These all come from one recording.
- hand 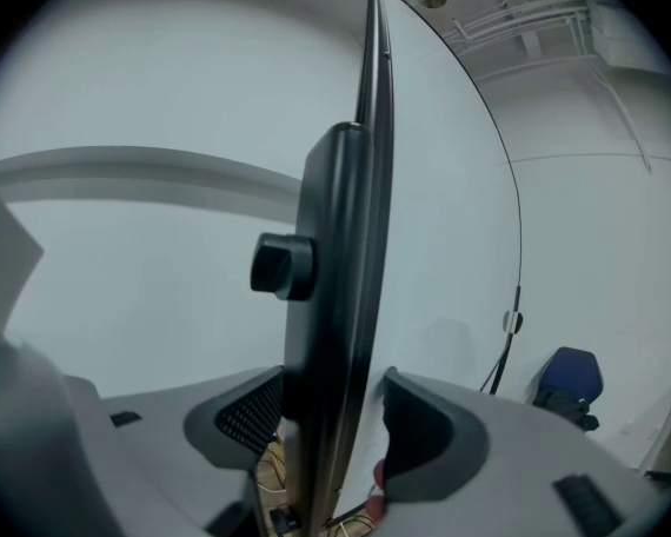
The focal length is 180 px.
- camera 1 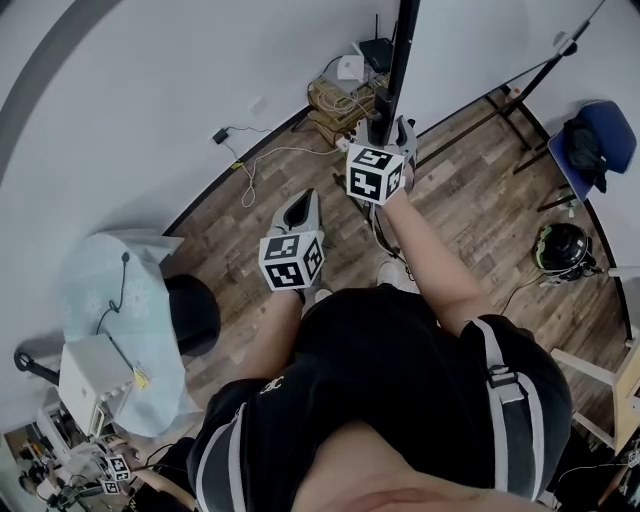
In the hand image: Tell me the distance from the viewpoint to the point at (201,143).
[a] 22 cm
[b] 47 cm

[b] 47 cm

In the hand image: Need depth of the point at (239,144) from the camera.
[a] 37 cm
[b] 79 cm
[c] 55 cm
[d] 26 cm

[c] 55 cm

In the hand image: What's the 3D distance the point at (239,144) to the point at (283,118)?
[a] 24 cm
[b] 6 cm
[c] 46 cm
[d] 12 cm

[a] 24 cm

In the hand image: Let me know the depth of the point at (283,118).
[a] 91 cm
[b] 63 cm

[b] 63 cm

